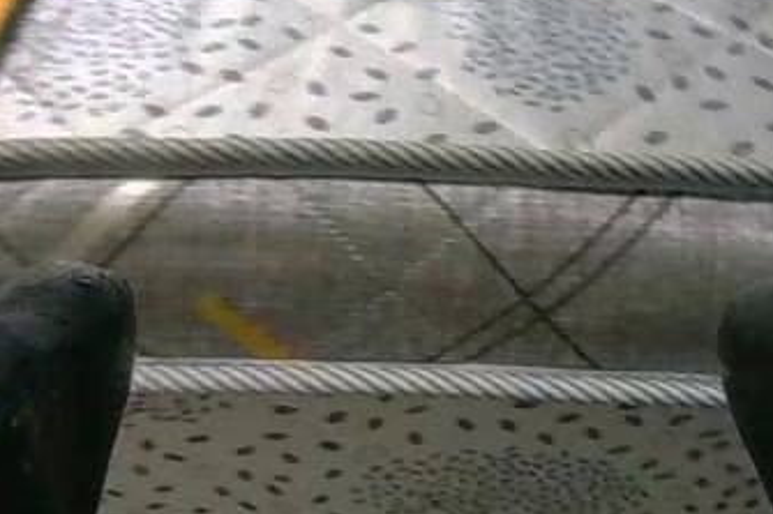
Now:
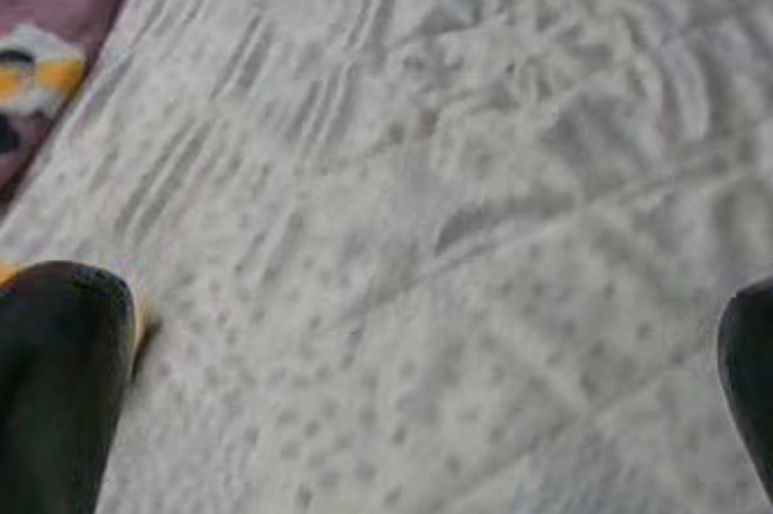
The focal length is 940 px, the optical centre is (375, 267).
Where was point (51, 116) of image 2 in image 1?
out of view
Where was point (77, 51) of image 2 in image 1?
out of view
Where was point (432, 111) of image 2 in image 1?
out of view
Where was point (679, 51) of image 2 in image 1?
out of view
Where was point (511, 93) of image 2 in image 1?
out of view
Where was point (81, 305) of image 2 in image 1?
on the gripper
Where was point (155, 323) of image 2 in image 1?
out of view
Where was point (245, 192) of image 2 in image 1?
out of view
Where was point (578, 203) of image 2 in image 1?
out of view
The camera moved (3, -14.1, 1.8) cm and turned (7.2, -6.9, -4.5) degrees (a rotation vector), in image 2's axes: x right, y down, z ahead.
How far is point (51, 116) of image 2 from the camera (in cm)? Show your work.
Same point in image 1: out of view, so can't triangulate
Estimated depth ~ 52.0 cm
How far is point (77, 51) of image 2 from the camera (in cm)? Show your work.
Same point in image 1: out of view, so can't triangulate
Estimated depth ~ 56.1 cm
